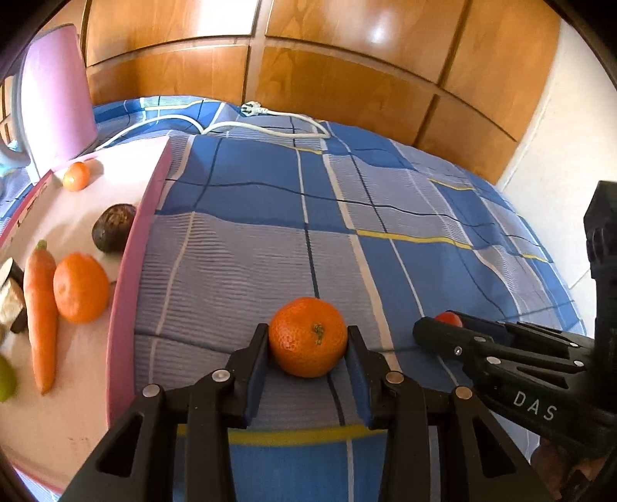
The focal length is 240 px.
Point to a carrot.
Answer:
(38, 313)

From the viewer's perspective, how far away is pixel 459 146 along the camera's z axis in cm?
45.5

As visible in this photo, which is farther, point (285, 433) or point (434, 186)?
point (434, 186)

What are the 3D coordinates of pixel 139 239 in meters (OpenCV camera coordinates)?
(-0.106, -0.019, 0.122)

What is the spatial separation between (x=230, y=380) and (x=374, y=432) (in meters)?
0.080

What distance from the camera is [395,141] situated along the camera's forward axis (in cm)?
41.3

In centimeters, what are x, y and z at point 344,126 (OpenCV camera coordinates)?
(7.1, -26.7, 38.3)

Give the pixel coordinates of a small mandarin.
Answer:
(76,176)

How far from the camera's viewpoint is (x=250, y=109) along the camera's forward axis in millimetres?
355

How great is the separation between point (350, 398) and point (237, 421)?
67 mm

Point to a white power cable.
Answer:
(270,130)

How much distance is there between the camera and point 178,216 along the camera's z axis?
0.168 metres

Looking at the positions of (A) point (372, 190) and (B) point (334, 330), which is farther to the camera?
(A) point (372, 190)

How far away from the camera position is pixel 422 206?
263 mm

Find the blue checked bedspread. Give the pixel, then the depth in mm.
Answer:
(385, 238), 207 mm

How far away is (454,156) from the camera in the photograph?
48.1 centimetres

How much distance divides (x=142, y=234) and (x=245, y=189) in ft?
0.352

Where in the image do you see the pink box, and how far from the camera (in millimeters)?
[130, 270], 105 millimeters

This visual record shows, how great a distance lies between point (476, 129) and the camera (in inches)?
16.21

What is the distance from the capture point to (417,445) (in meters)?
0.045

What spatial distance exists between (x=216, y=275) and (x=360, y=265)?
103 millimetres

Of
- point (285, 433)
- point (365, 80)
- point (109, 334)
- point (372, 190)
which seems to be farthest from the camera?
point (365, 80)

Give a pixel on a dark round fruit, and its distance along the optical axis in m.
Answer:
[114,227], 0.114 m
